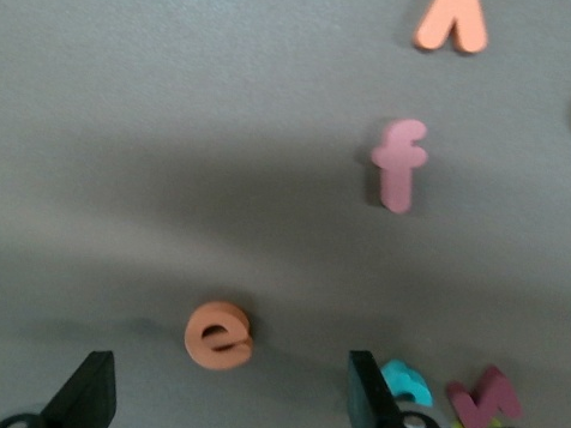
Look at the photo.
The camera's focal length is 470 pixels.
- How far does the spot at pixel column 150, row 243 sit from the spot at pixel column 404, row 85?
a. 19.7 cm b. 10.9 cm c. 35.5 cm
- b.
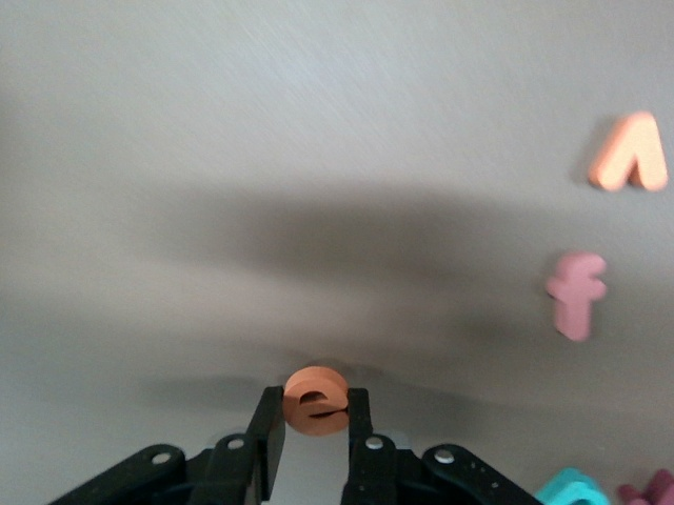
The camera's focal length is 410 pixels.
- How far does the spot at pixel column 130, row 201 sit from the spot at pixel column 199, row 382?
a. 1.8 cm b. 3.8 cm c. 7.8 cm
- c.
